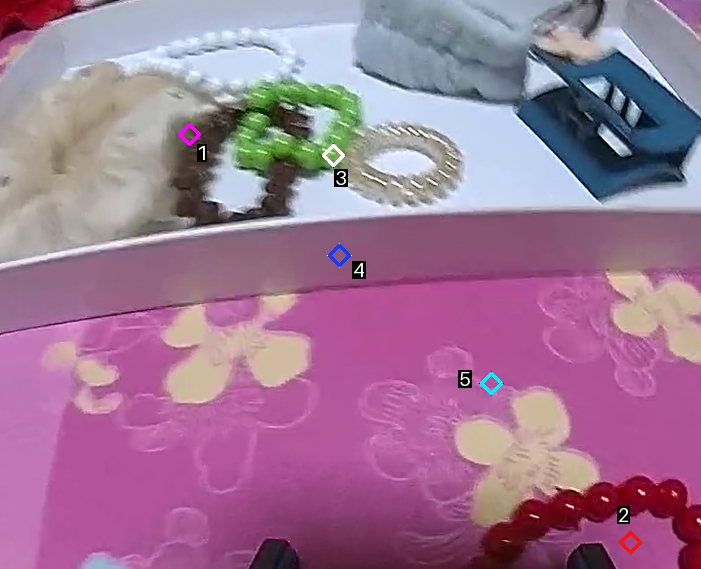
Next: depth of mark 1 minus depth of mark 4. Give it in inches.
1.8
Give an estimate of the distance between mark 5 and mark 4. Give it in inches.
2.2
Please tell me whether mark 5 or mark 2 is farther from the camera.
mark 5
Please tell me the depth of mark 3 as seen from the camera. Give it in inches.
8.5
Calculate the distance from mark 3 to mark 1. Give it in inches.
2.1
